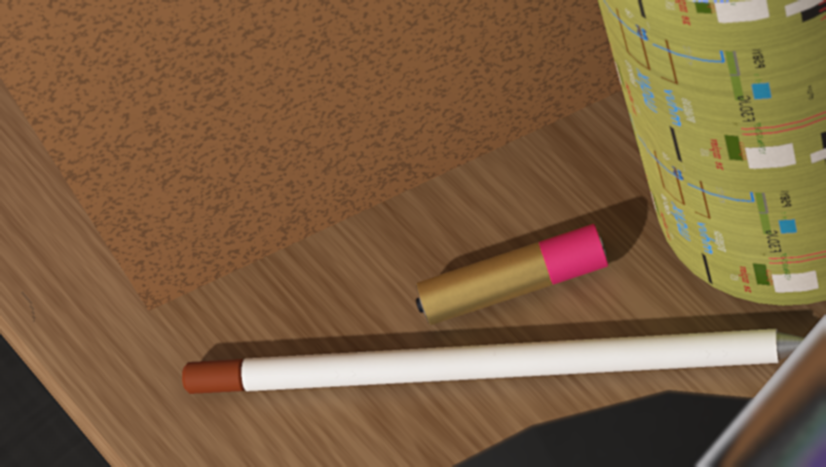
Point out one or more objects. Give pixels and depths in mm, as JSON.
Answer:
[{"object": "pen", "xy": [490, 361], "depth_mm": 629}]

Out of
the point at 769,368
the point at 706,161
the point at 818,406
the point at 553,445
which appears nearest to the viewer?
the point at 818,406

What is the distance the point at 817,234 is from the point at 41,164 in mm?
205

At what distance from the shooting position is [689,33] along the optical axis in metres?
0.529

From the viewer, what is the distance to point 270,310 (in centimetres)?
65.6

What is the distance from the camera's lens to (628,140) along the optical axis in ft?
2.159

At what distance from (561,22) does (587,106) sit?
37 millimetres

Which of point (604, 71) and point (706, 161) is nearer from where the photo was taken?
point (706, 161)

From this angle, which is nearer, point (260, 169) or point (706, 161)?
point (706, 161)

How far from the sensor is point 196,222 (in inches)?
25.25

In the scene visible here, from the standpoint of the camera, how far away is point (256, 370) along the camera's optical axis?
25.20 inches

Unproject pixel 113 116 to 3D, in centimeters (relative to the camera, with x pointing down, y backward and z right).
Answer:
(-2.5, -59.8, -6.5)

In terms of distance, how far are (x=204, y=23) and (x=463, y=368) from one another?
4.10 inches

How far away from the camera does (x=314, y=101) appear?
2.039 feet

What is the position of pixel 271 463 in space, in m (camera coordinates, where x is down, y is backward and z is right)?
(0.053, -0.636, -0.033)

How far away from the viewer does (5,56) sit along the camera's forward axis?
1.866ft

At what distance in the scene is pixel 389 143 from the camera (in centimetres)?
64.6

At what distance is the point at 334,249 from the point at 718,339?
99 millimetres
